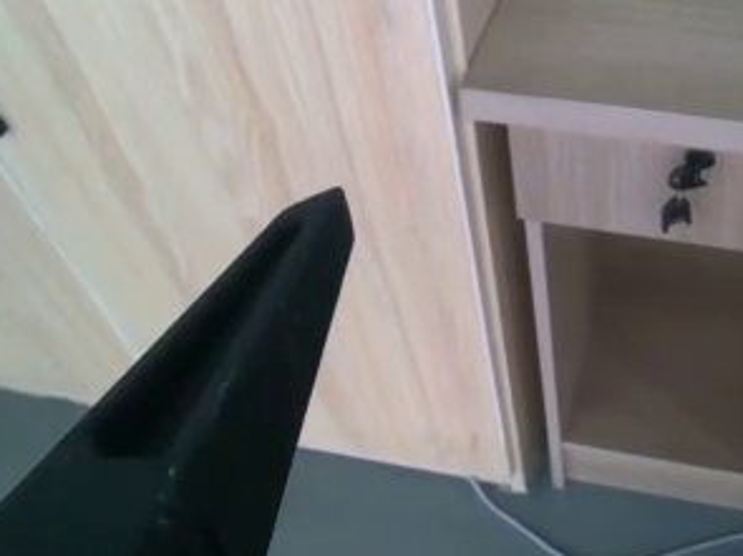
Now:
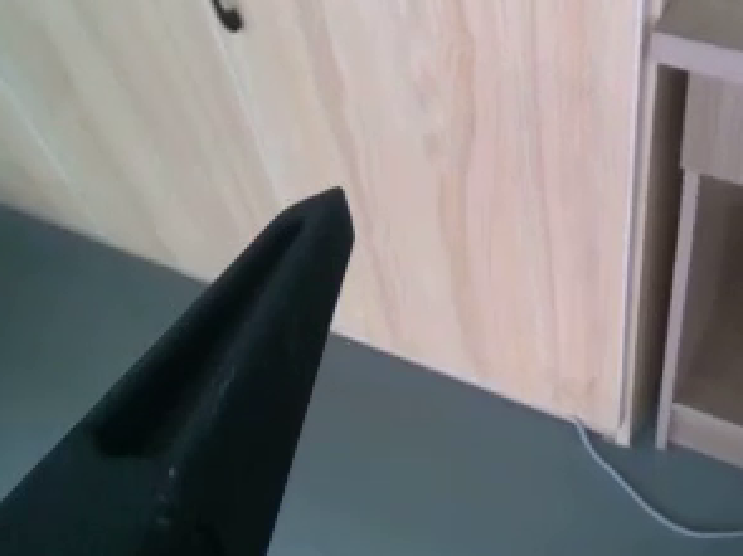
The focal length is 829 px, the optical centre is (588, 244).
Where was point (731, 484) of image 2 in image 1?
[635, 511]
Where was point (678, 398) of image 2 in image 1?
[567, 438]
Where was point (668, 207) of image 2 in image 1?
[518, 254]
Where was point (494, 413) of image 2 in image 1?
[381, 483]
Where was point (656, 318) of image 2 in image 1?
[528, 363]
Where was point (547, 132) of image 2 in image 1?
[372, 201]
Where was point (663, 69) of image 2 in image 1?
[479, 124]
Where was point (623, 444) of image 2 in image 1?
[520, 490]
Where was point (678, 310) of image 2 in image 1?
[548, 355]
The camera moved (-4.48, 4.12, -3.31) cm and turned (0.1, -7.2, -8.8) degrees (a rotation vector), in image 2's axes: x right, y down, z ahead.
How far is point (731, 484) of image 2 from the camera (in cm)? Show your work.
Match in image 1: (635, 511)
Lens distortion: small
Without the rotation = (635, 511) rotated by (-0.1, 7.2, 8.8) degrees = (698, 528)
Disparity in y = 528 − 484 = 44 px
Pixels from centre = 528 − 244 = 284 px
Depth = (focal length × move down − pixels from centre × move ahead) / disparity = (829 × 4.12 − 284 × (-3.31)) / 44 = (3415.48 − (-940.04)) / 44 = 4355.52 / 44 = 99.0 cm
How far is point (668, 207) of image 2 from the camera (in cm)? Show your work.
Match in image 1: (518, 254)
Lens distortion: small
Without the rotation = (518, 254) rotated by (-0.1, 7.2, 8.8) degrees = (621, 253)
Disparity in x = 621 − 668 = -47 px
Pixels from centre = 621 − 588 = 33 px
Depth = (focal length × move right − pixels from centre × move ahead) / disparity = (829 × (-4.48) − 33 × (-3.31)) / (-47) = (-3713.92 − (-109.23)) / (-47) = -3604.69 / (-47) = 76.7 cm
